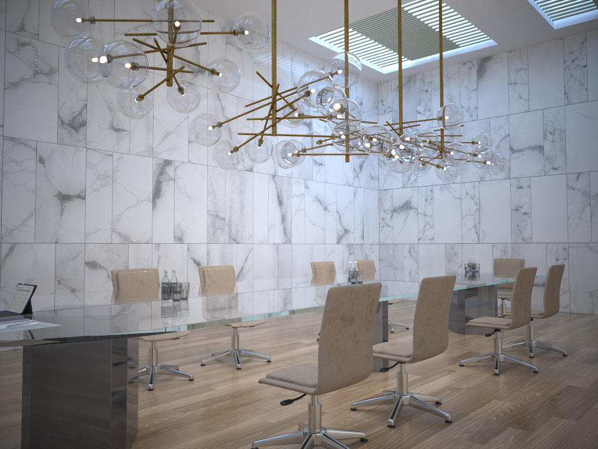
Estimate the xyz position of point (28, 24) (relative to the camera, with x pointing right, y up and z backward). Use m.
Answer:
(-3.29, 2.43, -6.31)

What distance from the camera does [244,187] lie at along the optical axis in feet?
29.1

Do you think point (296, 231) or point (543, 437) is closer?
point (543, 437)

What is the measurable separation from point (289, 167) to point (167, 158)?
10.7 feet

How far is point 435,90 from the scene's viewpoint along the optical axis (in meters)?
11.2

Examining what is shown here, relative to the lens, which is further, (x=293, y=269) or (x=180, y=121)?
(x=293, y=269)

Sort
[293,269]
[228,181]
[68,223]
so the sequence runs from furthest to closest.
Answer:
[293,269] → [228,181] → [68,223]

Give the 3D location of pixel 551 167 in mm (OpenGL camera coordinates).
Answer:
(4659, 1050, -9553)

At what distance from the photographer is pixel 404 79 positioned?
11.7 meters

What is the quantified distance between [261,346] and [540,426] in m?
3.48

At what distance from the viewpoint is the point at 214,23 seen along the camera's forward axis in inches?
335

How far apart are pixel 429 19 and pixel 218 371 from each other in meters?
7.01

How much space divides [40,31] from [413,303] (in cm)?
826

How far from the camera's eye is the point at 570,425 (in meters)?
3.47

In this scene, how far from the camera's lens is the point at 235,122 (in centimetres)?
878

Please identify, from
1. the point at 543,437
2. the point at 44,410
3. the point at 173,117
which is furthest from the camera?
the point at 173,117

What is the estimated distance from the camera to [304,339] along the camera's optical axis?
671 cm

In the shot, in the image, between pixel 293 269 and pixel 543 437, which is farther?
pixel 293 269

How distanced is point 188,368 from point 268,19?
6037mm

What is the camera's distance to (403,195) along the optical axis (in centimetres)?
1159

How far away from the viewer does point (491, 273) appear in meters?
6.93

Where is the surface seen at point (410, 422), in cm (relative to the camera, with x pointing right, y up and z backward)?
(76, -135, -354)

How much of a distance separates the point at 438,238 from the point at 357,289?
28.2 ft
